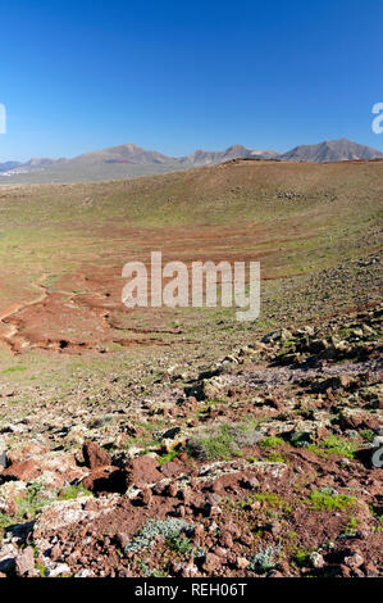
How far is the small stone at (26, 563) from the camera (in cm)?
434.8
